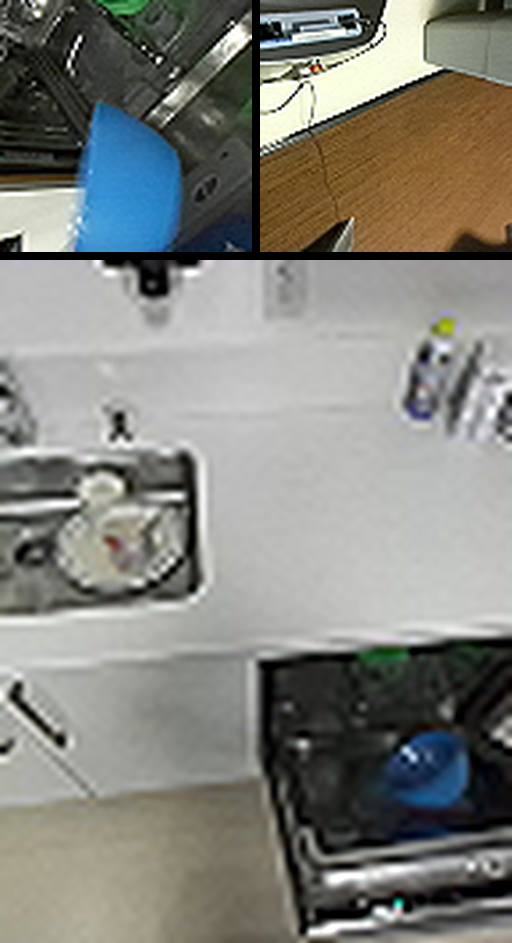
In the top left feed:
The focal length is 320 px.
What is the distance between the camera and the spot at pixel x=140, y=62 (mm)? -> 826 mm or so.
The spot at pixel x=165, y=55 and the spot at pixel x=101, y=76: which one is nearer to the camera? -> That would be the spot at pixel x=165, y=55.
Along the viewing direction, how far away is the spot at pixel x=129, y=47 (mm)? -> It's 838 mm away.
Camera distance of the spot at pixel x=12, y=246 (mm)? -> About 97 mm from the camera.
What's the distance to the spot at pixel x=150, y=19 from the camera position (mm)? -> The camera is 799 mm from the spot at pixel x=150, y=19.
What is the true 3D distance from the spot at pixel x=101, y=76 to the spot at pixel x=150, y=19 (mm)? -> Best guess: 206 mm.
